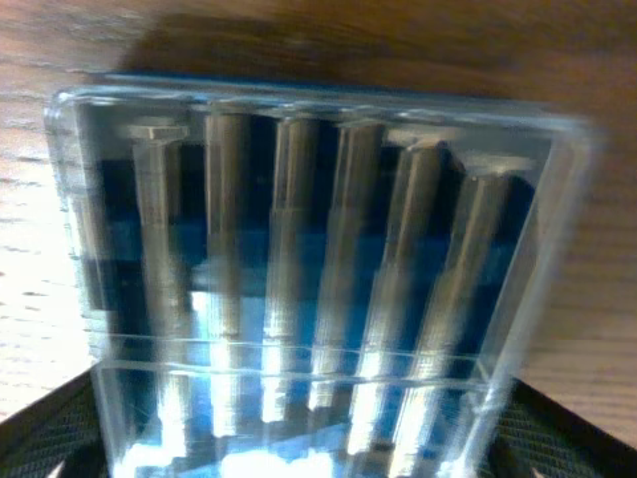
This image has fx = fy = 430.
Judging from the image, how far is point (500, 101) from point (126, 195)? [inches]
2.3
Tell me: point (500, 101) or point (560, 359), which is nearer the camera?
point (500, 101)
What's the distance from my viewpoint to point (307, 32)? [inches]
2.5
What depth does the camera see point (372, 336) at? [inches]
2.7
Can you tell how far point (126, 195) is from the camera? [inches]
2.3
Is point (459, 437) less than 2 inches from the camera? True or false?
false
